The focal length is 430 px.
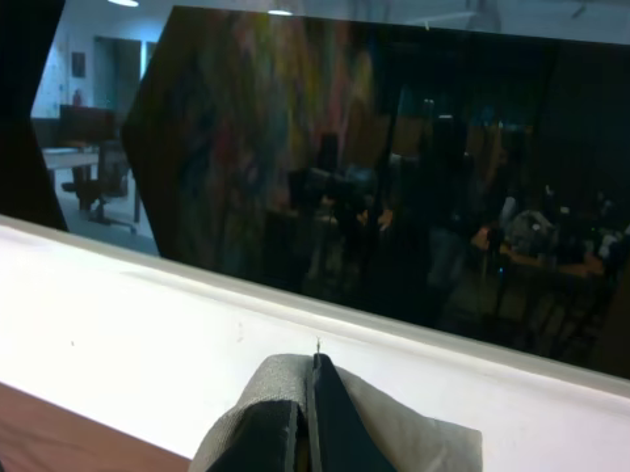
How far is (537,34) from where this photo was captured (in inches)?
21.17

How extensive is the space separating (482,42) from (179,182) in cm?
51.6

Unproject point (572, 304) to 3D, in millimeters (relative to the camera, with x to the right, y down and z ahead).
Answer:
(360, 96, 600)

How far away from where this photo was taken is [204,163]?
714 mm

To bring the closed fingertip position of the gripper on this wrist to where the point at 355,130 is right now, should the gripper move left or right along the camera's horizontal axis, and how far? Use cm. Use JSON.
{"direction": "right", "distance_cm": 6.1}

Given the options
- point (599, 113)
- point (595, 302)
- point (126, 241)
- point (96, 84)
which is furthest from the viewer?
point (126, 241)

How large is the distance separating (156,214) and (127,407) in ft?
1.319

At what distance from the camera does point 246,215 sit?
0.715 meters

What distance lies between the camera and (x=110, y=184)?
2.562 feet

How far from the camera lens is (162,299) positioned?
755 mm

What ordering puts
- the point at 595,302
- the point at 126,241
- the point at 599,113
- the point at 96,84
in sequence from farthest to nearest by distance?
the point at 126,241 → the point at 96,84 → the point at 595,302 → the point at 599,113

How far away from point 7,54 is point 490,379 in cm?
101.1

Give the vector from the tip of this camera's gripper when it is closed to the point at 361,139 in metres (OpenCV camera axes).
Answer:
(0.071, -0.177, 0.535)

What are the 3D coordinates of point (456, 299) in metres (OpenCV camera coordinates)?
(0.212, 0.096, 0.647)

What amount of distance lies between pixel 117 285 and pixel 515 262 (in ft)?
2.204

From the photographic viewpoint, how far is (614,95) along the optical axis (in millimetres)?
526

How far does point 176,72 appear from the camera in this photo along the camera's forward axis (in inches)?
27.13

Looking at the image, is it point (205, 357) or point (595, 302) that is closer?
point (595, 302)

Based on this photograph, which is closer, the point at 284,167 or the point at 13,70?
the point at 284,167

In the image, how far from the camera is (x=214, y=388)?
76.9 cm

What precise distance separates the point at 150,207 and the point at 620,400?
2.572 feet

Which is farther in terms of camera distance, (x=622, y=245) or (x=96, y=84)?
(x=96, y=84)

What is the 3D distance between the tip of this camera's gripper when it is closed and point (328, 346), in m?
0.605

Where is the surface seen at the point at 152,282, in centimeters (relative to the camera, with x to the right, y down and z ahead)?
(-29.0, 8.3, 75.3)

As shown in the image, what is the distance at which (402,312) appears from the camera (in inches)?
26.59

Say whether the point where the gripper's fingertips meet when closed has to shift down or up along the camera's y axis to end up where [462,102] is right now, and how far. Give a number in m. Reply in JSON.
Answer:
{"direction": "up", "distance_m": 0.215}

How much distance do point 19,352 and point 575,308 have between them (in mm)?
1061
